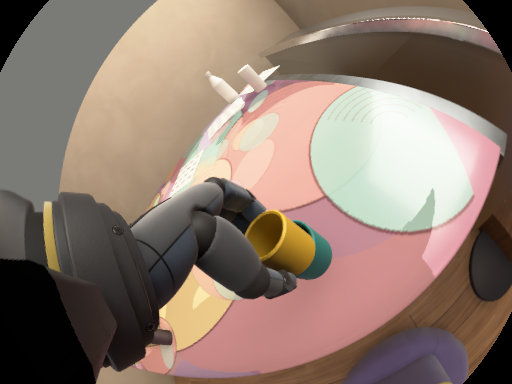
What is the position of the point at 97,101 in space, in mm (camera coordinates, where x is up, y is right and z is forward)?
(768, -1344, 842)

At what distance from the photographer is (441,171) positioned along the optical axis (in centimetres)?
10.4

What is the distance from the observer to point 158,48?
82.3 cm

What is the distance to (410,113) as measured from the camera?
0.15m

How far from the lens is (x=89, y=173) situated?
1130mm

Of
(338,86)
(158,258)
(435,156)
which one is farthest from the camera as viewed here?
(338,86)

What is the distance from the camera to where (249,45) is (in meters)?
1.03

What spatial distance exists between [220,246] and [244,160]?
0.34m

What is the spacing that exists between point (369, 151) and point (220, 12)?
1549mm

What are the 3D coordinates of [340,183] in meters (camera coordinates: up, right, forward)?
(0.011, 0.107, 0.198)

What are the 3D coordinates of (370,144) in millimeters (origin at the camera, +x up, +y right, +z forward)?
(64, 155, 189)

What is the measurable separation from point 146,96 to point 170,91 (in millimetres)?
209

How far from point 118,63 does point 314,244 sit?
1.68 m

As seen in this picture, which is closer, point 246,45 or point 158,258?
point 158,258

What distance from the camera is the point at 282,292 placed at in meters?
0.10

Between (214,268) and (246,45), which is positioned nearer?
(214,268)

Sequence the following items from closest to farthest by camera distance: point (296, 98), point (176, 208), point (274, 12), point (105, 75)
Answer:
1. point (176, 208)
2. point (296, 98)
3. point (105, 75)
4. point (274, 12)

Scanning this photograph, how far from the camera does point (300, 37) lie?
50.7cm

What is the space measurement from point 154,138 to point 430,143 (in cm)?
161.5

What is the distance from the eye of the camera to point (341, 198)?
18.8 centimetres

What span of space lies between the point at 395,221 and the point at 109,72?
1.77 m

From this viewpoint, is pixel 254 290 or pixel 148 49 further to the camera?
pixel 148 49

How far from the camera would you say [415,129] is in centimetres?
14.3
